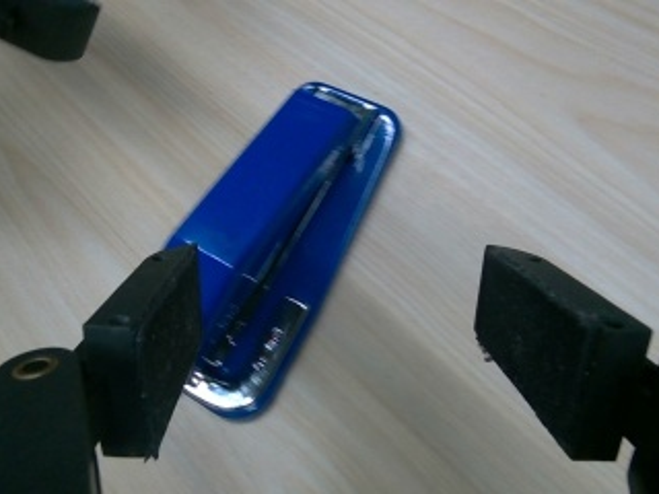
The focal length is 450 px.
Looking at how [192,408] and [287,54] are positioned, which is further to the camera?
[287,54]

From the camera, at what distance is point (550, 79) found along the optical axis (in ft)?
0.622

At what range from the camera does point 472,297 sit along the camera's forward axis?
0.168 metres

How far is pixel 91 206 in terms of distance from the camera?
19.3cm

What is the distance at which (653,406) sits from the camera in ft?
0.226

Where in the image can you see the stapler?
[287,241]

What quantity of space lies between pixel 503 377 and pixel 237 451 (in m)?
0.098

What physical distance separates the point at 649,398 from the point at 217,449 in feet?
0.450

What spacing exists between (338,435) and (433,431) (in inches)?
1.29

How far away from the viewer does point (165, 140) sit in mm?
199

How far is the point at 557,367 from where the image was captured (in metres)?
0.078

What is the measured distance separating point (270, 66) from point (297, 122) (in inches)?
2.79

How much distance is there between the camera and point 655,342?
159mm

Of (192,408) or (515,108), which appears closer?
(192,408)

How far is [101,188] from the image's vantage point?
0.195 m

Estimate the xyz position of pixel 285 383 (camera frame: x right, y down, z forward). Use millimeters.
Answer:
(-17, 51, 165)

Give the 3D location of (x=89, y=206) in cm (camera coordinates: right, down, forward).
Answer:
(-10.7, -1.8, 19.3)

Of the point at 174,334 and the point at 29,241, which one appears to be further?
the point at 29,241
